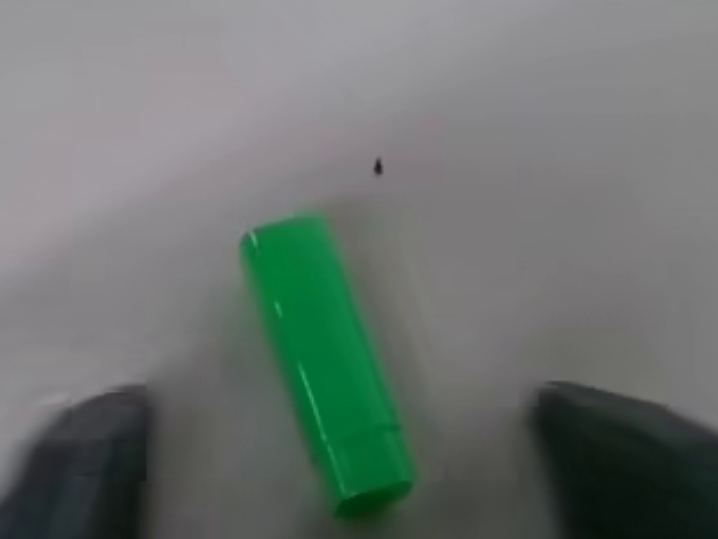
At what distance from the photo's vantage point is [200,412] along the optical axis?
0.350ft

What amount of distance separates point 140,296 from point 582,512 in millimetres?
58

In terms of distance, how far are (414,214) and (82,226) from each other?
0.141 feet

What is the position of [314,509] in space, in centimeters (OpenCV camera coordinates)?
(-0.5, 2.7, 10.1)

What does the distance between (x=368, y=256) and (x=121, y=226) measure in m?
0.032

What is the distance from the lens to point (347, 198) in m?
0.121

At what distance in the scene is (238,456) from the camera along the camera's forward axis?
10.4 cm

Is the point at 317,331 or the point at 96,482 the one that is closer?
the point at 96,482

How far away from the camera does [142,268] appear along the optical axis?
116 millimetres

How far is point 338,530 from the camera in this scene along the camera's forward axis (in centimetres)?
10.0

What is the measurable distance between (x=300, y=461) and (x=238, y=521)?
0.033ft

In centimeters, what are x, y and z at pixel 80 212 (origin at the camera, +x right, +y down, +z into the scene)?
(-3.7, -0.8, 11.8)

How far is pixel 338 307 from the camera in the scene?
0.105 meters

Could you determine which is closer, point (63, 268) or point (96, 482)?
point (96, 482)

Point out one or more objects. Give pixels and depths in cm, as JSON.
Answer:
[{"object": "cap", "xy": [324, 361], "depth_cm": 10.1}]

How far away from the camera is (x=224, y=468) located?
0.103m

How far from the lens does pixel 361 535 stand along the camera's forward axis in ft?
0.328
